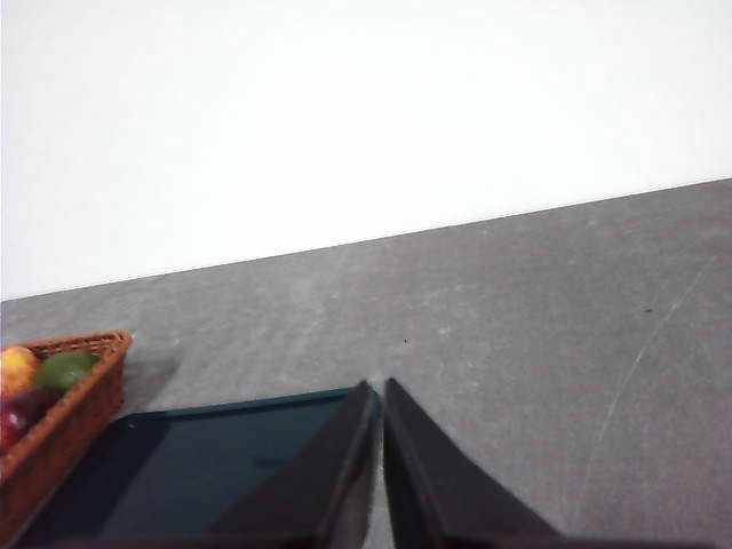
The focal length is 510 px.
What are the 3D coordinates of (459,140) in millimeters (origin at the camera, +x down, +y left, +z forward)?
(-180, -114, 698)

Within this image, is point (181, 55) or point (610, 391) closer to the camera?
point (610, 391)

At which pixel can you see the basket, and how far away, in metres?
(69, 418), 0.445 metres

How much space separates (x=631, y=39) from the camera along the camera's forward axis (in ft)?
2.05

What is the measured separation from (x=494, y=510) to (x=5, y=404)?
50.3 centimetres

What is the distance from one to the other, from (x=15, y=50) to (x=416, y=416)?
86.5 cm

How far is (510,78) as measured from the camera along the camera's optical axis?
0.66 meters

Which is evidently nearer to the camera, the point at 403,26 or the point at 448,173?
the point at 403,26

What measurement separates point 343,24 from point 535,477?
22.31 inches

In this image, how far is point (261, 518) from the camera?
7.0cm

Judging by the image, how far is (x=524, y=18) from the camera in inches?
24.72

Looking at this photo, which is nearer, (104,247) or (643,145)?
(643,145)

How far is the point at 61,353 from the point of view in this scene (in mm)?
508

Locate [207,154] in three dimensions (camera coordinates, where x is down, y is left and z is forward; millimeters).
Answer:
(-171, 242, 748)

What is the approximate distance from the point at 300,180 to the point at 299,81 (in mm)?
134

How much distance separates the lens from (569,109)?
0.67 metres

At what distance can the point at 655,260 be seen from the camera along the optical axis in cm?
53.9

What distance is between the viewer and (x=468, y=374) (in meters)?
0.44
